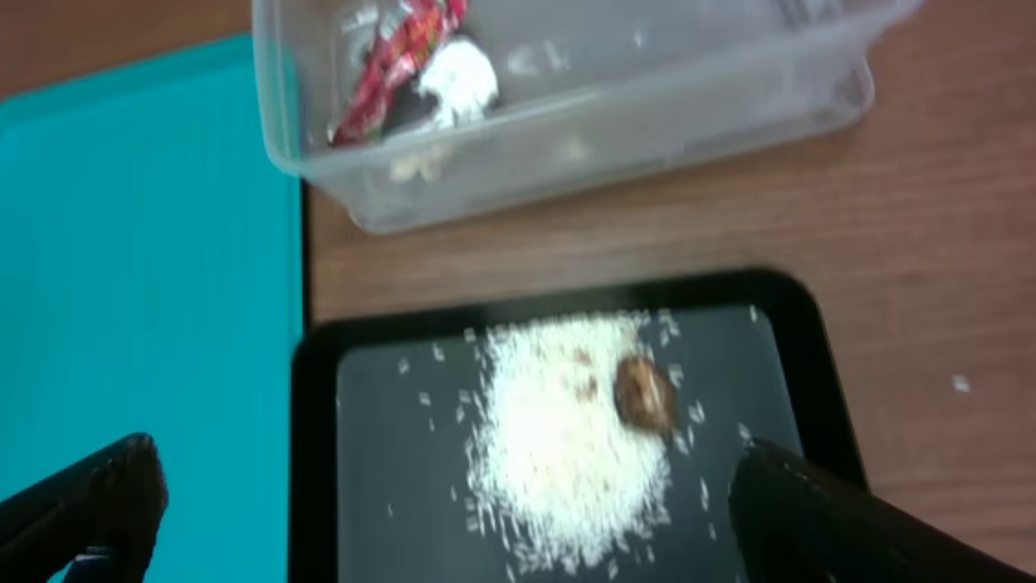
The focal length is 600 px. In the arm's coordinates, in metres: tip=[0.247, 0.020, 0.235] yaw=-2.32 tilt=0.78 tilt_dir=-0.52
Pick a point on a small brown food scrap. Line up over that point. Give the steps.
Small brown food scrap: pixel (646, 393)
Where the gripper would land: (541, 458)
Error right in the image: about 0.054 m
Error up in the image: about 0.031 m
Image right, in the arm's axes = (cos(yaw), sin(yaw)) = (cos(-2.32), sin(-2.32)) = (-0.681, -0.732)
Image up, in the arm's axes = (-sin(yaw), cos(yaw)) = (0.732, -0.681)
Move = error right * image right + error up * image up = 0.054 * (-0.681, -0.732) + 0.031 * (0.732, -0.681) = (-0.014, -0.061) m
Target = tip + move = (0.247, 0.020) + (-0.014, -0.061) = (0.233, -0.041) m
Length of the move = sqrt((-0.014)^2 + (-0.061)^2) = 0.063 m
Lined up already (within 0.02 m)? 0.063 >= 0.02, so no
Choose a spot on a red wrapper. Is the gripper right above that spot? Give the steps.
Red wrapper: pixel (406, 44)
Where the gripper would land: (541, 458)
Error right in the image: about -0.076 m
Error up in the image: about 0.255 m
Image right, in the arm's axes = (cos(yaw), sin(yaw)) = (cos(-2.32), sin(-2.32)) = (-0.681, -0.732)
Image up, in the arm's axes = (-sin(yaw), cos(yaw)) = (0.732, -0.681)
Move = error right * image right + error up * image up = -0.076 * (-0.681, -0.732) + 0.255 * (0.732, -0.681) = (0.238, -0.118) m
Target = tip + move = (0.247, 0.020) + (0.238, -0.118) = (0.485, -0.098) m
Length of the move = sqrt(0.238^2 + (-0.118)^2) = 0.266 m
Lined up (within 0.02 m)? 0.266 >= 0.02, so no
